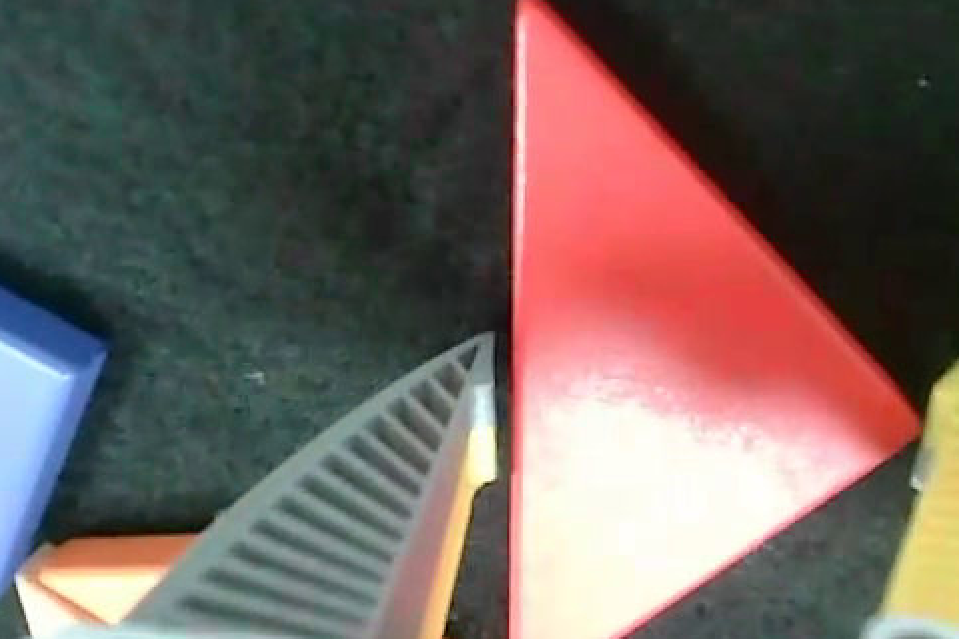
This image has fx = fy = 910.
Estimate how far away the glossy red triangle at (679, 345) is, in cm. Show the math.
True span ≈ 3.9 cm
Edges: (511, 345), (857, 345)
Apparent span = 857 - 511 = 346 px
Depth = focal length * true span / apparent span = 910 * 3.9 / 346 = 10.3 cm
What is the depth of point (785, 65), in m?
0.093
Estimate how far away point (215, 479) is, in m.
0.124
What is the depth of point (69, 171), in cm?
10.9
